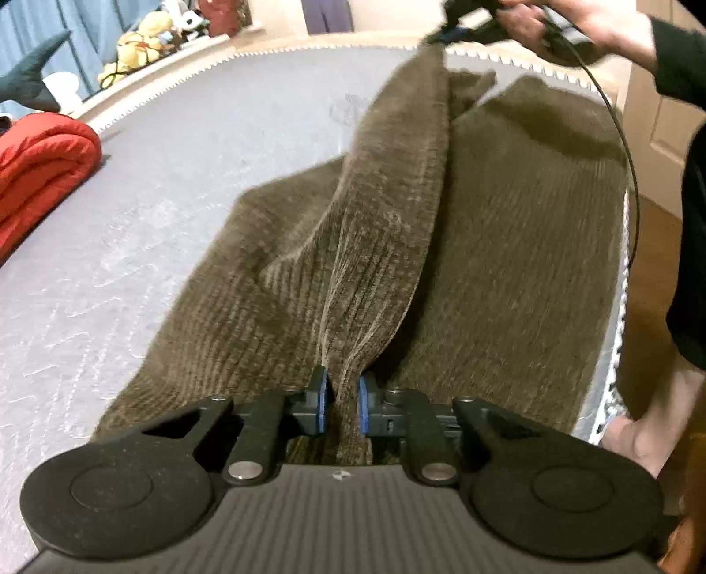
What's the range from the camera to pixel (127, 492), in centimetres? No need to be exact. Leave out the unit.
5
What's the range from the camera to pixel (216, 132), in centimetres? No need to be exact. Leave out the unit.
54
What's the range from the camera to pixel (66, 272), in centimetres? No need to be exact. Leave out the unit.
36
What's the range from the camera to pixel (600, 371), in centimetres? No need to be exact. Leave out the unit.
18
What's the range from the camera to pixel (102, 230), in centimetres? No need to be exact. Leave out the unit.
41
